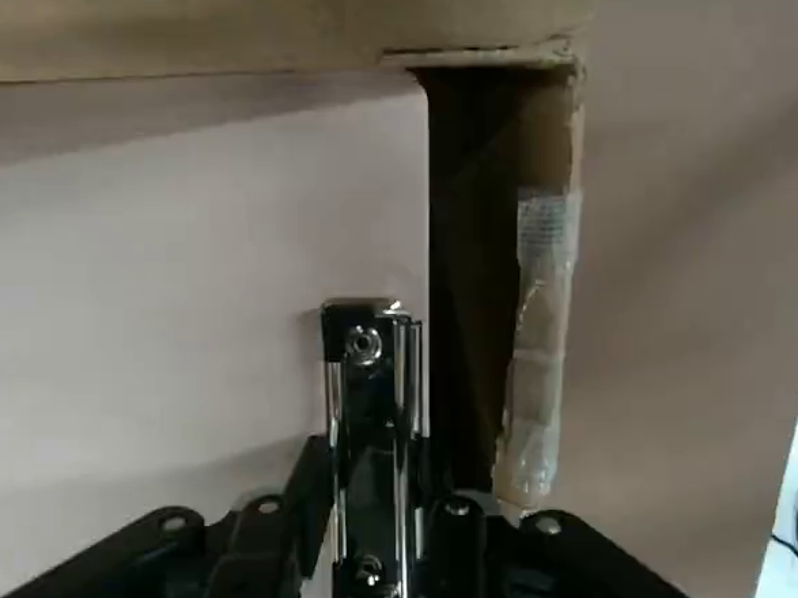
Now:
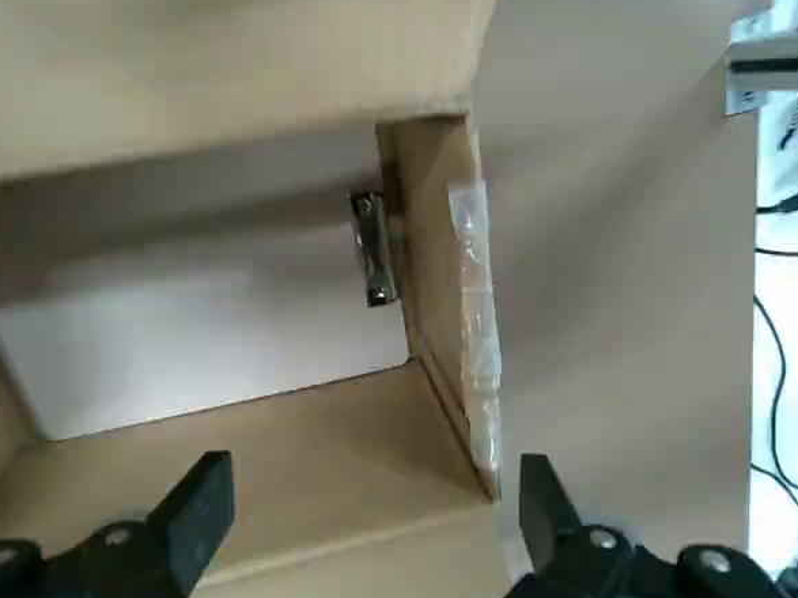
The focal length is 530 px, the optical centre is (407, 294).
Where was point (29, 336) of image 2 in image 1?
out of view
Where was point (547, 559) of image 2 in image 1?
on the gripper
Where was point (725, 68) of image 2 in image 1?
out of view
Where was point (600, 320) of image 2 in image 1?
[635, 364]
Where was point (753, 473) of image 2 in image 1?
[771, 546]
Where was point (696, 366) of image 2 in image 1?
[734, 425]
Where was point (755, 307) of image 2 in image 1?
out of view
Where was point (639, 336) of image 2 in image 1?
[677, 386]
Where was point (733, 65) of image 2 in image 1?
out of view
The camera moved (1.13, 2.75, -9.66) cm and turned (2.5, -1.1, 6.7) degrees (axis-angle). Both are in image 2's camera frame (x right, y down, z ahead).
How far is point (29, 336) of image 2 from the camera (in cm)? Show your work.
Same point in image 1: out of view, so can't triangulate
Depth ≈ 41.1 cm
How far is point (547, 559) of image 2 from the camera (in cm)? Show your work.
Same point in image 1: it moves with the camera, so can't triangulate
Depth ≈ 10.8 cm
